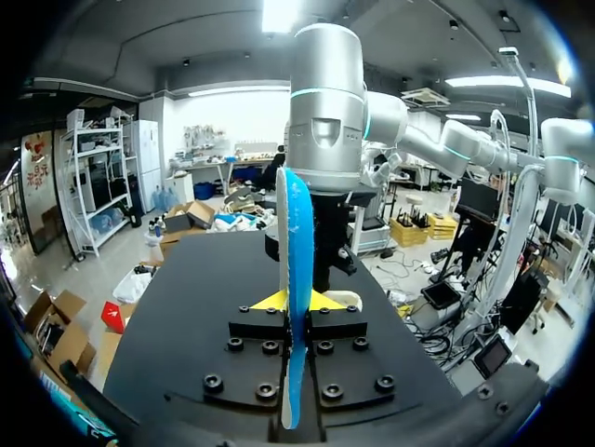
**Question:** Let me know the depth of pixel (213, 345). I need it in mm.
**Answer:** About 317 mm.

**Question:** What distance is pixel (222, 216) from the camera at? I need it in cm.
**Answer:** About 141.8 cm.

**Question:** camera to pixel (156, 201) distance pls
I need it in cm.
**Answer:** About 328.9 cm.

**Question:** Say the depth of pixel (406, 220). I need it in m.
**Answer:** About 2.227 m.

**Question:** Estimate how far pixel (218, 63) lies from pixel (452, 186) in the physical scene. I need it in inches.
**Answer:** About 308.4 in.

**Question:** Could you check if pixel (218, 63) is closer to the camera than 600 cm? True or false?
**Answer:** True.

